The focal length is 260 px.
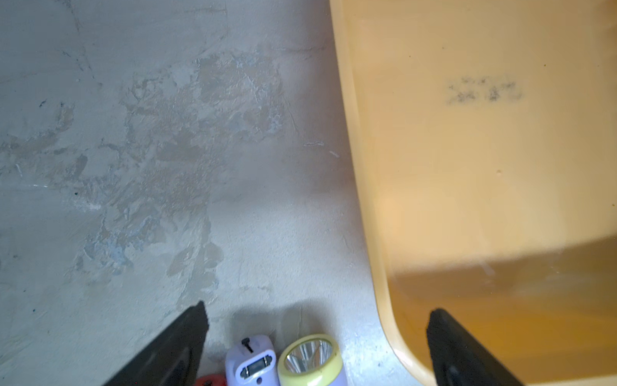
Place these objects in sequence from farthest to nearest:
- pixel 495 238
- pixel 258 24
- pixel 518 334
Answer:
pixel 258 24 > pixel 495 238 > pixel 518 334

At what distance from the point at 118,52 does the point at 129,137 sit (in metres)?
0.075

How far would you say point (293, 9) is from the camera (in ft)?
0.726

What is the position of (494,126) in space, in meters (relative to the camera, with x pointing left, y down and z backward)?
(-0.152, -0.051, -0.201)

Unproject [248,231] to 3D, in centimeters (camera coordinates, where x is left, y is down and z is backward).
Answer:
(4.9, 2.9, -21.8)

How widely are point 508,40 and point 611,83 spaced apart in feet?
0.287

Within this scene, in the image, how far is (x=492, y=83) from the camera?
0.202 metres

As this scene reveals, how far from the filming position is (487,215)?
0.200m

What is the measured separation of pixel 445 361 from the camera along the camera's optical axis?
0.278 ft

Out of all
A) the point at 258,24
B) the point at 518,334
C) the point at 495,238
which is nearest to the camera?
the point at 518,334

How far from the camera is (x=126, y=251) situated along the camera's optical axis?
0.225 meters

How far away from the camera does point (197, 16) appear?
22.8 cm

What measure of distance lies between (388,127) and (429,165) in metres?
0.044

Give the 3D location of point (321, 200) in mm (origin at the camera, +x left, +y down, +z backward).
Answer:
(-11, 5, -214)

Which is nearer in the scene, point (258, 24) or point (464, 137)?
point (464, 137)

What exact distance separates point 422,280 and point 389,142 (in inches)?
4.18

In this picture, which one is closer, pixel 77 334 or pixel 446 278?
pixel 446 278

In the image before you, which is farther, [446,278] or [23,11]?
[23,11]

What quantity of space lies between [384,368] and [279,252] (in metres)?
0.117

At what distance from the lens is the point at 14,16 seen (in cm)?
24.1

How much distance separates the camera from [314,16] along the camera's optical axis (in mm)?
220

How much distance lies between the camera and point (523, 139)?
0.199m

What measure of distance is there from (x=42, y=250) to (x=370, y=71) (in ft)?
1.016
